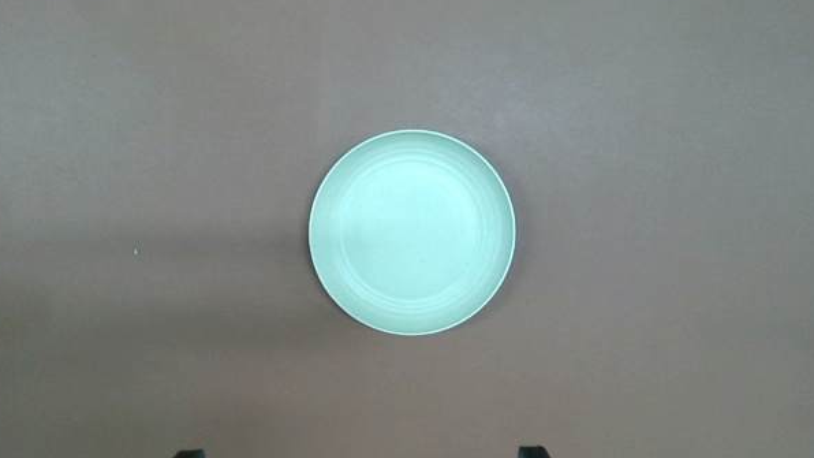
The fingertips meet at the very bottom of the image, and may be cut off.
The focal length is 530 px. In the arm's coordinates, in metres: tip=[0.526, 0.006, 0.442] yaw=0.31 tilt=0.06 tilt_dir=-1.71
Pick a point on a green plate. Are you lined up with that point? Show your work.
Green plate: pixel (413, 233)
Where the gripper would land: (394, 252)
Offset right in the picture ≈ 0.021 m
Offset up in the picture ≈ 0.020 m
Picture right, in the arm's axes = (cos(yaw), sin(yaw)) = (cos(0.31), sin(0.31)) = (0.952, 0.305)
Picture up, in the arm's axes = (-sin(yaw), cos(yaw)) = (-0.305, 0.952)
Move = offset right × picture right + offset up × picture up = 0.021 × (0.952, 0.305) + 0.020 × (-0.305, 0.952) = (0.014, 0.025) m
New position = tip + move = (0.526, 0.006) + (0.014, 0.025) = (0.540, 0.031) m
Distance to move = √(0.014² + 0.025²) = 0.029 m
Lined up (within 0.02 m)? 0.029 ≥ 0.02, so no
